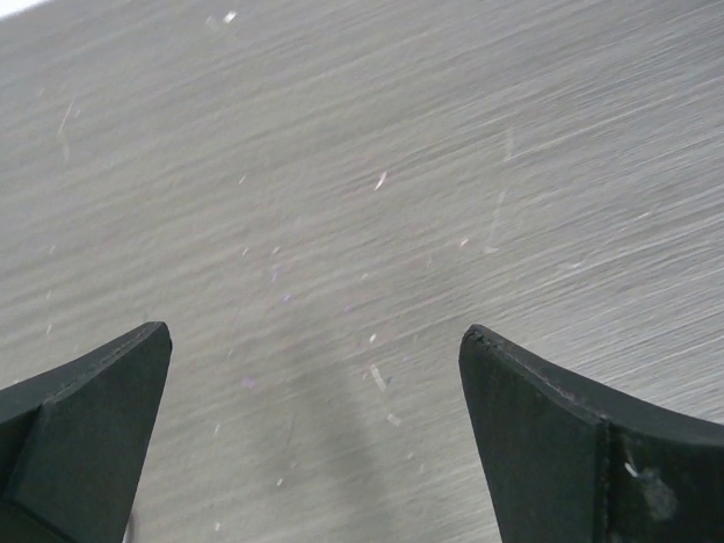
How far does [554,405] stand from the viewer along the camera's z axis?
92 mm

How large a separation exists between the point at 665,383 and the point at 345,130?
0.261m

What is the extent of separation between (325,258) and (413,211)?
6.8 centimetres

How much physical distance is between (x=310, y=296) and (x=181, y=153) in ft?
0.517

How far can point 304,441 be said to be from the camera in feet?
0.986

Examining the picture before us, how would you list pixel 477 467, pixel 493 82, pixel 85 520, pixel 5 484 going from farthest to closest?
1. pixel 493 82
2. pixel 477 467
3. pixel 85 520
4. pixel 5 484

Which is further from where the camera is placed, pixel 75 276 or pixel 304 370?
pixel 75 276

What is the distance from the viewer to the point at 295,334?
1.061 ft

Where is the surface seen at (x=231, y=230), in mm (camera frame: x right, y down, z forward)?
(-94, -30, 353)

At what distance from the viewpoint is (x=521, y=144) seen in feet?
1.173

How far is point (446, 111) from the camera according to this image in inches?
14.62

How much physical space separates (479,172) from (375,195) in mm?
73

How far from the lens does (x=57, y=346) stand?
0.333 meters

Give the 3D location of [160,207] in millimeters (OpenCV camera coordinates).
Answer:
(-151, -48, 364)

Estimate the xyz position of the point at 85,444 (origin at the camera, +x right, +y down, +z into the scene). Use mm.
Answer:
(-54, 34, 93)

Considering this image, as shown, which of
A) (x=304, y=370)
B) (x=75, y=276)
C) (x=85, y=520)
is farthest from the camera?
(x=75, y=276)

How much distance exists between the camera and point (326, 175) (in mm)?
361

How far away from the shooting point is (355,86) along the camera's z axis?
0.386 metres

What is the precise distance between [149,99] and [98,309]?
0.179m

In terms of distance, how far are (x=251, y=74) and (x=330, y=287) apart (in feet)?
0.635

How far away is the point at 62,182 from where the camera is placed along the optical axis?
378 mm

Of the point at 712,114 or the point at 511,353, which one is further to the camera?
the point at 712,114

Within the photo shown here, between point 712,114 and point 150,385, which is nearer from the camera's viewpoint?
point 150,385
